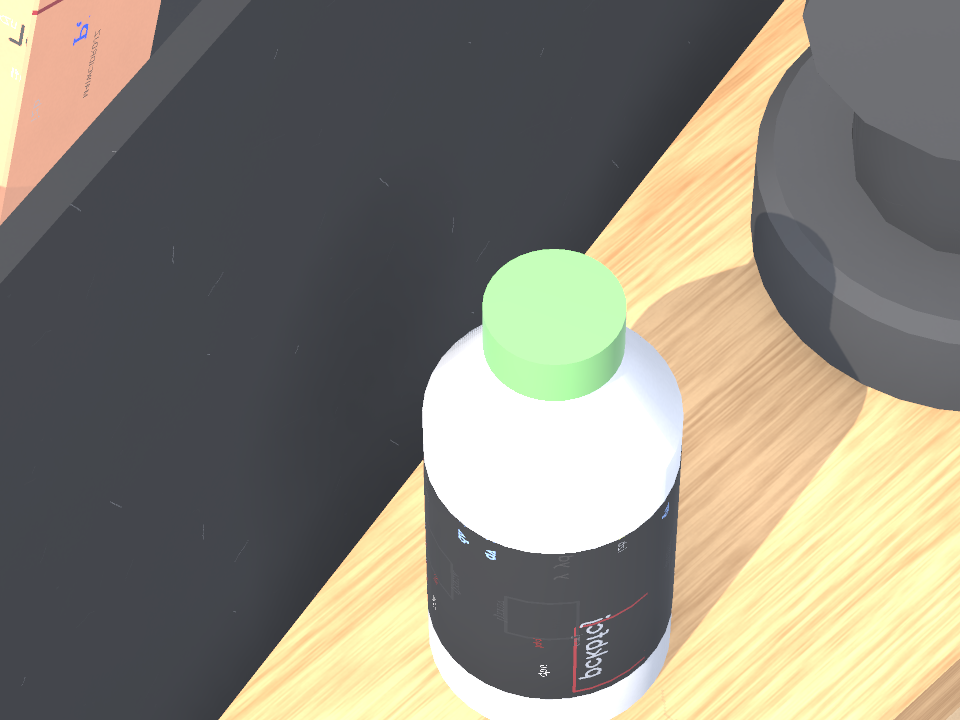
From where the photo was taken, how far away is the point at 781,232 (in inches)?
38.79

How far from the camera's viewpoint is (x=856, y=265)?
0.975 meters

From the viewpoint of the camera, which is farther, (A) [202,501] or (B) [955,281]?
(B) [955,281]

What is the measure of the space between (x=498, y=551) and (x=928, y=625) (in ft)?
0.414

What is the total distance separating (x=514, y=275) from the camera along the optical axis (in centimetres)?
86.0

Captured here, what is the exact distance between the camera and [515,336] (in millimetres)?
851

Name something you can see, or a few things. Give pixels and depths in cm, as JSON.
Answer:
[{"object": "bottle", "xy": [551, 498], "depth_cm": 86.8}]

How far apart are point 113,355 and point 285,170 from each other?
0.059 metres

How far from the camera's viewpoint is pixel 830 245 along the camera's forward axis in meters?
0.979

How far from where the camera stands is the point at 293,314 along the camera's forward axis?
2.861 ft

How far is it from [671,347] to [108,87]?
0.539 ft

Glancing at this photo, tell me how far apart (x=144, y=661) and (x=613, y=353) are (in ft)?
0.409

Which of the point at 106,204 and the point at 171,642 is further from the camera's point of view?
the point at 171,642

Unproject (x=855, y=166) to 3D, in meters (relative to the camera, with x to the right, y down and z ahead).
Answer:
(0.090, -0.047, 0.991)

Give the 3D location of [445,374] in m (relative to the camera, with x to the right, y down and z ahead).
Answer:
(-0.007, 0.003, 0.883)

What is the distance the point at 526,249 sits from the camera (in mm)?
982

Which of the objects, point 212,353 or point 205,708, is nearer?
point 212,353

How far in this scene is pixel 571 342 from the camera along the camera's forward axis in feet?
2.789
